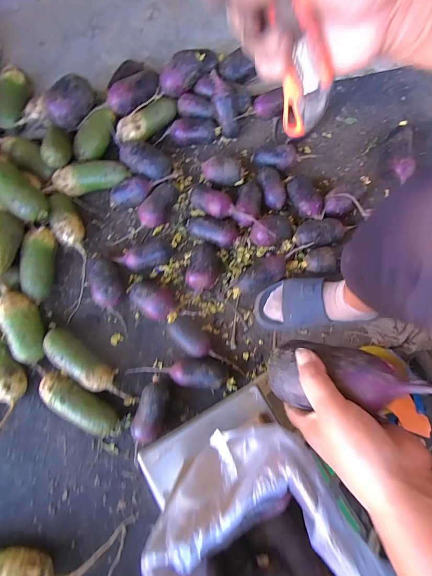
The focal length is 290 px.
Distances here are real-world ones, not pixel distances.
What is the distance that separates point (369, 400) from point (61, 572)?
646 mm

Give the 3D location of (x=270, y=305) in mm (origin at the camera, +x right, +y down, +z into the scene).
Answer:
(114, 37, 620)

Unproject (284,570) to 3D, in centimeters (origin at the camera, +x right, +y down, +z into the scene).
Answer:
(7.8, 32.1, 33.3)

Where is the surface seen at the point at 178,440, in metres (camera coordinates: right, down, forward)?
(-0.063, 0.258, 0.497)

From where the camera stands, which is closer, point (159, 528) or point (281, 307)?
point (159, 528)

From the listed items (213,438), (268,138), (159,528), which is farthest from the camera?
(268,138)

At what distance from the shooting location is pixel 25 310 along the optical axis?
0.60 metres

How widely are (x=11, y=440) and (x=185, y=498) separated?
20.45 inches

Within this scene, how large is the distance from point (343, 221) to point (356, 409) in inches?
20.90

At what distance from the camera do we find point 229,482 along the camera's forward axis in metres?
0.27

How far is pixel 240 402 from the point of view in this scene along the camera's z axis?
1.668 feet

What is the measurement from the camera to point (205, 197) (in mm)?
640

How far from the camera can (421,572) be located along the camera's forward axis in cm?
17.9

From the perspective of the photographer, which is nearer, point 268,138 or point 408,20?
point 408,20

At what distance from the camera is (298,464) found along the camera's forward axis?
259mm

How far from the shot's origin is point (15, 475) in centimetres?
58.9

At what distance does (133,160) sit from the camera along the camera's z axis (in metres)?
0.67

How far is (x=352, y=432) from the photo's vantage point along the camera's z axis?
22.0 cm

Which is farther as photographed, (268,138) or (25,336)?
(268,138)

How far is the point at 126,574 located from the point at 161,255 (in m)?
0.61

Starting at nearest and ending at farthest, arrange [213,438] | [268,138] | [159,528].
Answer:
1. [159,528]
2. [213,438]
3. [268,138]

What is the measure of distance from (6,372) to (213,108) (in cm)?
73.8

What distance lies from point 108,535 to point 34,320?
434 mm
